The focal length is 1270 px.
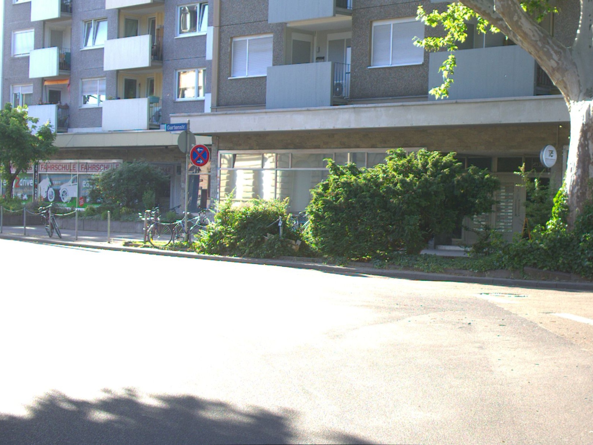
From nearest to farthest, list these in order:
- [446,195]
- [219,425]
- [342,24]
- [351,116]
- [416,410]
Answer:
[219,425], [416,410], [446,195], [351,116], [342,24]

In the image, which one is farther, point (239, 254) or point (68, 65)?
point (68, 65)

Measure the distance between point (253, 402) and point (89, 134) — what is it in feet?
164

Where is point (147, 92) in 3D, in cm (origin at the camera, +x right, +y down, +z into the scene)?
(-696, -605, 5943)

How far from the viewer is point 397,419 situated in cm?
896

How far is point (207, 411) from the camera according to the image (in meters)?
9.14

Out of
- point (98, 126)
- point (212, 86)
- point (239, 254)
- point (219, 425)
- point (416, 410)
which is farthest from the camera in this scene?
point (98, 126)

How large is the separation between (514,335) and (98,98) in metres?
49.3

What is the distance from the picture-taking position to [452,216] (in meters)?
27.7

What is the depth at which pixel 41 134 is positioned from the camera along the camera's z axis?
5607 centimetres

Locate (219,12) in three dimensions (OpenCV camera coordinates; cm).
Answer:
(-324, -876, 5334)

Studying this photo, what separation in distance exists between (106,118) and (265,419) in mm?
52230

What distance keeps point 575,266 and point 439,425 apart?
1489cm

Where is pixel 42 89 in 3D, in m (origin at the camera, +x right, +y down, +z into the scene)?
(-12.89, -6.68, 64.61)

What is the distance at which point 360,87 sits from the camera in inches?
1550

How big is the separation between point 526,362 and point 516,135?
2322 cm

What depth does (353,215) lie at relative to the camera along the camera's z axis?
90.8 feet

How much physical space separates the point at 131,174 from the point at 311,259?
20.8 m

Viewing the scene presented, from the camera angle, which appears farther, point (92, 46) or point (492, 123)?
point (92, 46)

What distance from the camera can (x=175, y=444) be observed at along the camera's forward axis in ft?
25.9

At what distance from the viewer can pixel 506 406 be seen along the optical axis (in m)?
9.51

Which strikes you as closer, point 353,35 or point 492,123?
point 492,123

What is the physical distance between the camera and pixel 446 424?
8.75 metres
